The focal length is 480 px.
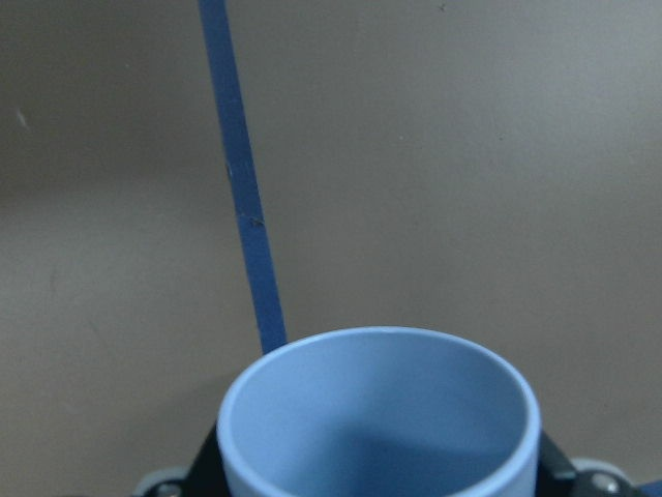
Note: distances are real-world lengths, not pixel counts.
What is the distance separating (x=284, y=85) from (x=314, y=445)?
134 millimetres

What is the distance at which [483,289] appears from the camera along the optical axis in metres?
0.201

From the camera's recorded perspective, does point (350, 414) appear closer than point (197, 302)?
Yes

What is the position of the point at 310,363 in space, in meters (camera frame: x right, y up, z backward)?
(-0.007, -0.038, -0.161)

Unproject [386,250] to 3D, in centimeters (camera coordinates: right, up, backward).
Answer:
(2.2, 0.0, -19.6)

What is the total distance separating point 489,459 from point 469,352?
0.046 m

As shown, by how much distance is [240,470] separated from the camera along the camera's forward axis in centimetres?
11.0

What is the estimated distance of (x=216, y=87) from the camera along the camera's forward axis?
188 mm

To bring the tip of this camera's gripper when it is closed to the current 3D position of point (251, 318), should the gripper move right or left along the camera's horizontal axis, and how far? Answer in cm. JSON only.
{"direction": "left", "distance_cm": 4.4}

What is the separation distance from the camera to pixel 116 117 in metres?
0.182

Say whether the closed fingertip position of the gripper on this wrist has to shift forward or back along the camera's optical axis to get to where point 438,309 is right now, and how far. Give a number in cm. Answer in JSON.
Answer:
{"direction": "forward", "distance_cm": 3.8}

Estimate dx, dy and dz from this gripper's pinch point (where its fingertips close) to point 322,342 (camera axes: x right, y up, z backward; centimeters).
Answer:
(-1.6, 2.6, -0.5)

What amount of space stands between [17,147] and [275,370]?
0.126 meters

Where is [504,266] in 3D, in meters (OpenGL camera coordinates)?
(0.073, -0.007, -0.203)

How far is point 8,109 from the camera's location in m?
0.176

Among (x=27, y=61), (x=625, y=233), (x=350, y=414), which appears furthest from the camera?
(x=625, y=233)

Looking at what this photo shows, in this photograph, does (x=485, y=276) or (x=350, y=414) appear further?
(x=485, y=276)

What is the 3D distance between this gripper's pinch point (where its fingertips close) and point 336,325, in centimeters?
4.3

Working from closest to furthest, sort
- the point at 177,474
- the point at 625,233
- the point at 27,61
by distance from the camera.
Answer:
the point at 177,474 → the point at 27,61 → the point at 625,233

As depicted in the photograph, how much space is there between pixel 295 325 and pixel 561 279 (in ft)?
0.380

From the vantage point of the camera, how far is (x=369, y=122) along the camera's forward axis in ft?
0.646

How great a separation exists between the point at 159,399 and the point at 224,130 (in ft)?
0.346

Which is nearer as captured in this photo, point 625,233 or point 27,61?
point 27,61

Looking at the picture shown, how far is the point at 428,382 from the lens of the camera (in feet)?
0.508

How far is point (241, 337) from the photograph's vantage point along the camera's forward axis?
0.186 m

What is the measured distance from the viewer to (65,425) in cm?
17.5
